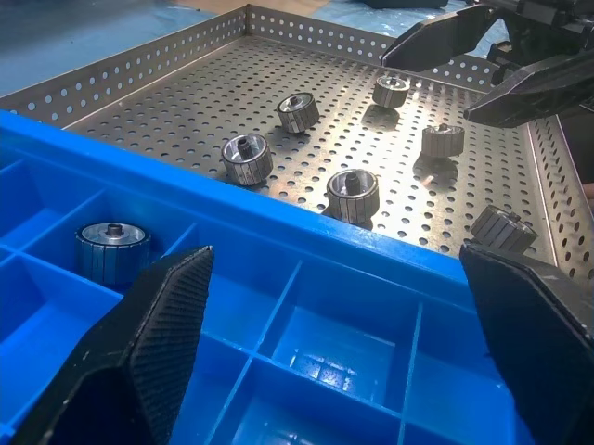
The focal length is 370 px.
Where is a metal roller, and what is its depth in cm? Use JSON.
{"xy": [246, 153], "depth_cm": 28.7}
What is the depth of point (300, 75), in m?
0.450
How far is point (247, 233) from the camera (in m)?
0.173
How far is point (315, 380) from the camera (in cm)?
13.5
